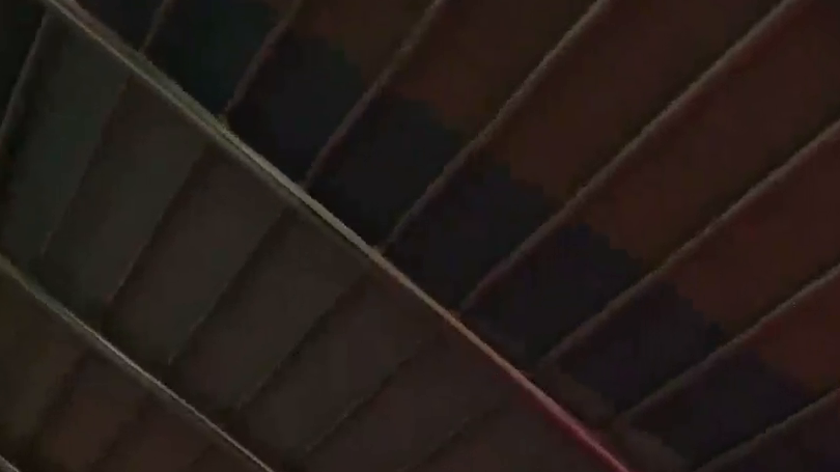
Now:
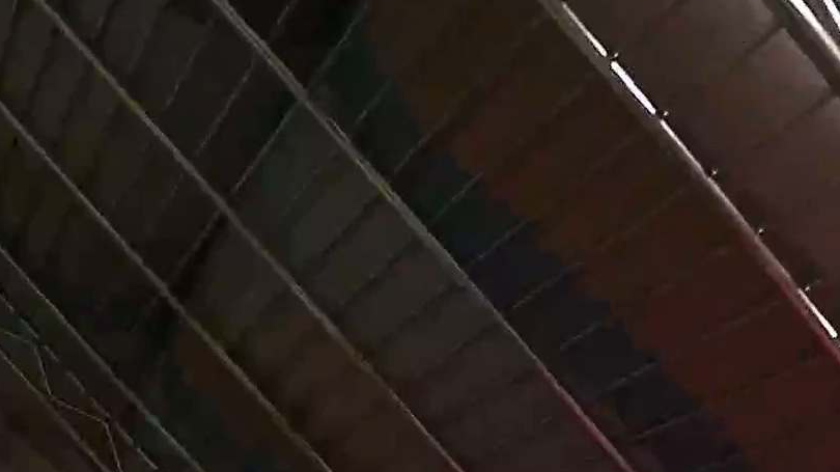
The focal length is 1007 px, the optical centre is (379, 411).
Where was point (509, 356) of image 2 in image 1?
[463, 376]
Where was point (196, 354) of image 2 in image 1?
out of view
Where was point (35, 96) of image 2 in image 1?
out of view
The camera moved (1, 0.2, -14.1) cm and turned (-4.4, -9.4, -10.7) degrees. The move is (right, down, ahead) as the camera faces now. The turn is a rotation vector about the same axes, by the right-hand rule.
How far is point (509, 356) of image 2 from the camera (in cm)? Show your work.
In image 1: (463, 376)
Lens distortion: small
Without the rotation = (463, 376) rotated by (4.4, 9.4, 10.7) degrees = (646, 329)
Parallax in x = 646 - 509 = 137 px
Pixels from centre = 646 - 379 = 267 px
Depth = (focal length * move right - pixels from centre * move ahead) / parallax = (1007 * 1 - 267 * (-14.1)) / 137 = (1007 - (-3764.7)) / 137 = 4771.7 / 137 = 34.8 cm
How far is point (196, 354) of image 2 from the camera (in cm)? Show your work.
In image 1: out of view, so can't triangulate
Depth by eye ≈ 47.5 cm
